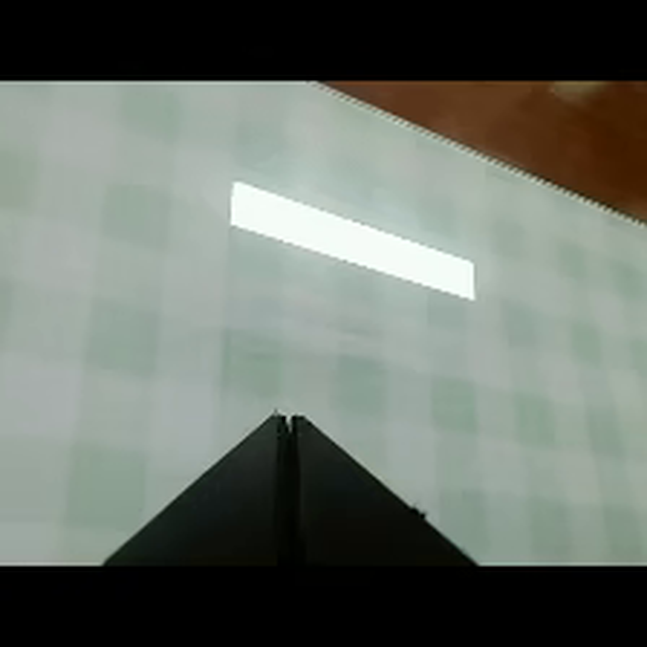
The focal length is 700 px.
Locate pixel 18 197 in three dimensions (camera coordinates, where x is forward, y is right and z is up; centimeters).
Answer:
(37.2, -15.2, 7.4)

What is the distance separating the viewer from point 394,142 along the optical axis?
1.788 ft

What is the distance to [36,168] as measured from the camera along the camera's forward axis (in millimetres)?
383

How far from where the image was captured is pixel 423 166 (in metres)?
0.553

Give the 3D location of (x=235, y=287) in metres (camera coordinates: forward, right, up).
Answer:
(0.423, -0.040, 0.029)

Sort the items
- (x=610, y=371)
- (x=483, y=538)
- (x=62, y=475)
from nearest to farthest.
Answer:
(x=62, y=475), (x=483, y=538), (x=610, y=371)

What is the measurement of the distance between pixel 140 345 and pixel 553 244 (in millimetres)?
392

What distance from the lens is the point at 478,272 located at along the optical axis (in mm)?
543

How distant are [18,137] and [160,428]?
0.180 metres

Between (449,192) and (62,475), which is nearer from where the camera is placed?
(62,475)

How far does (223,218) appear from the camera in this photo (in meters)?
0.436

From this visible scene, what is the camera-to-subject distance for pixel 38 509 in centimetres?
32.4

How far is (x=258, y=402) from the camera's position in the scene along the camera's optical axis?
0.404 m

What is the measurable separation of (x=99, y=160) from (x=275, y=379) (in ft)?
0.541

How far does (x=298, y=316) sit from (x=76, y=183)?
15.3 cm

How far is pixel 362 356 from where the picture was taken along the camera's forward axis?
0.455 m

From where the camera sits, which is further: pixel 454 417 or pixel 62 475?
pixel 454 417

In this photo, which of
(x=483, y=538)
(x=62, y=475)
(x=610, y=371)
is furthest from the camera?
(x=610, y=371)

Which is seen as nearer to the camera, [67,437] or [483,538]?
[67,437]

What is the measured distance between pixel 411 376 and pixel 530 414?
0.109 m

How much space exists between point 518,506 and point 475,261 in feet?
0.622

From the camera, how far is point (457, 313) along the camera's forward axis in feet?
1.692

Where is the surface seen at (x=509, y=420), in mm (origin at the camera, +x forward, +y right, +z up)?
(503, 151, -62)
